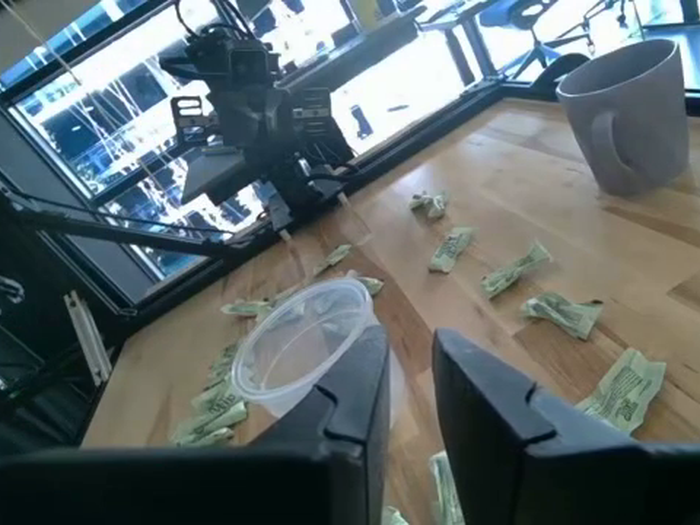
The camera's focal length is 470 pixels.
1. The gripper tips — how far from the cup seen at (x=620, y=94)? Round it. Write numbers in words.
Thirty-two centimetres.
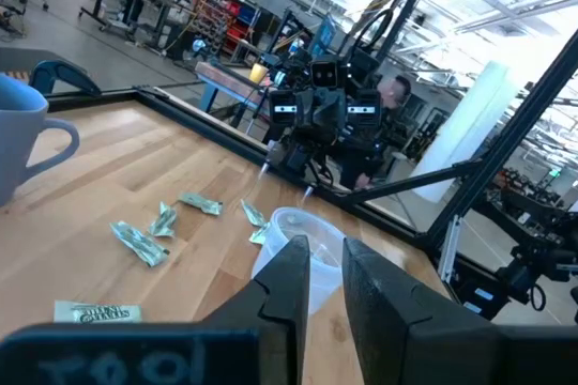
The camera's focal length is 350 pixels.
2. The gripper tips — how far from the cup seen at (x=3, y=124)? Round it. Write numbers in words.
Twenty-nine centimetres.
